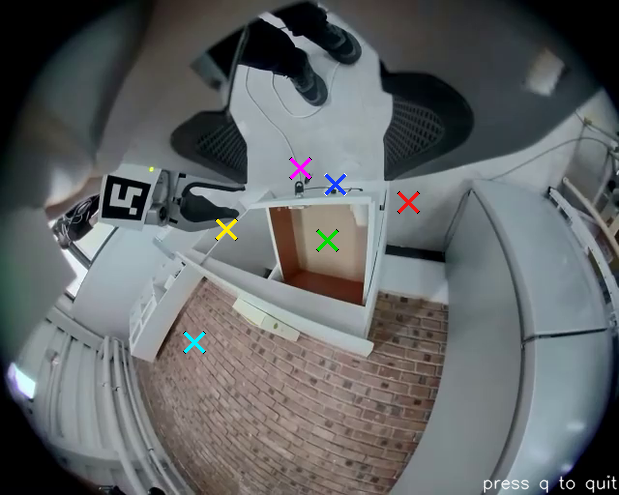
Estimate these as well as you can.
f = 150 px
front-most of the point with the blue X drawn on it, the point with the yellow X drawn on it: The point with the blue X drawn on it.
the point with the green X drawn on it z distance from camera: 47.2 cm.
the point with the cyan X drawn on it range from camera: 98.8 cm.
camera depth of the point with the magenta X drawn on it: 81.9 cm.
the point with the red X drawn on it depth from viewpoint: 71.1 cm.
